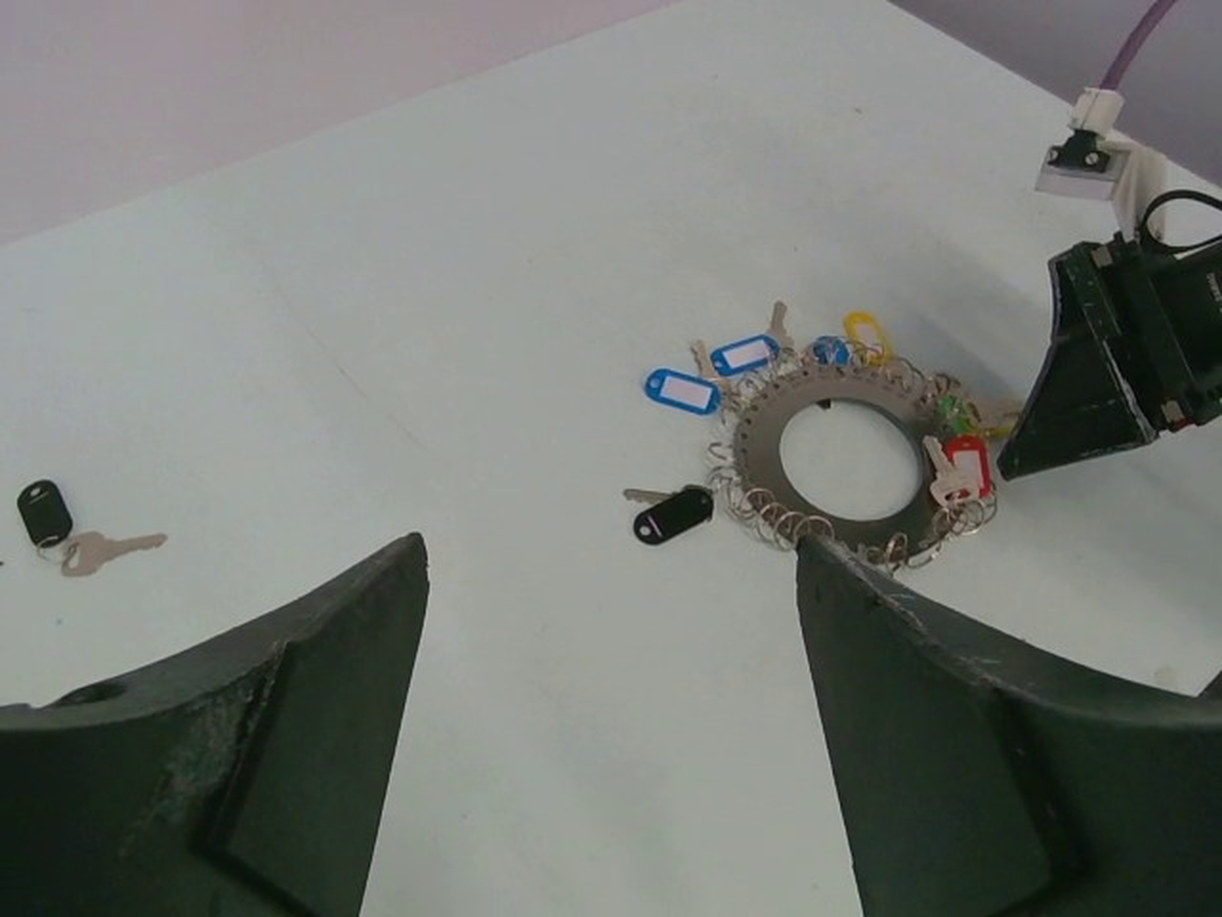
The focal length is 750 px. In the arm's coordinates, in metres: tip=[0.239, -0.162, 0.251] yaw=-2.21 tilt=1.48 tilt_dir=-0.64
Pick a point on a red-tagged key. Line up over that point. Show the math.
Red-tagged key: at (965, 449)
Where the gripper would land: (604, 793)
Offset right in the image ~ 0.216 m
Offset up in the image ~ 0.190 m
Image right, in the arm's axes = (cos(yaw), sin(yaw)) = (cos(-2.21), sin(-2.21)) = (-0.597, -0.803)
Image up, in the arm's axes = (-sin(yaw), cos(yaw)) = (0.803, -0.597)
Move = offset right * image right + offset up * image up = 0.216 * (-0.597, -0.803) + 0.190 * (0.803, -0.597) = (0.024, -0.287) m
Goal = tip + move = (0.239, -0.162) + (0.024, -0.287) = (0.263, -0.449) m
Length of the move = sqrt(0.024**2 + (-0.287)**2) = 0.288 m
Lined up before the move (within 0.02 m)? 0.288 >= 0.02, so no
